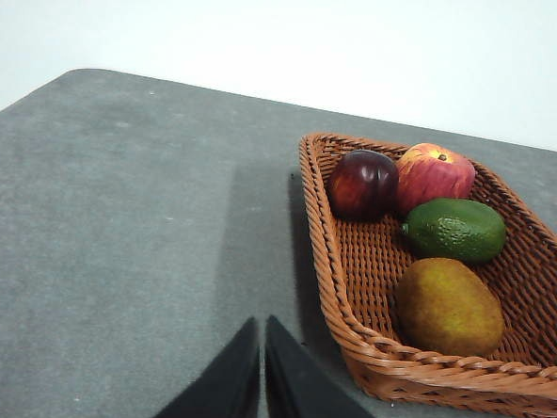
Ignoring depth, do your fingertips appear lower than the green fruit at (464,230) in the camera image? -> Yes
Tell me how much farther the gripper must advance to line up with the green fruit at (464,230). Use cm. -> 20.6 cm
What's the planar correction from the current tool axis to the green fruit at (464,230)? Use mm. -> Right 155 mm, down 48 mm
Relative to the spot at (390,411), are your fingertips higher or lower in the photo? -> Higher
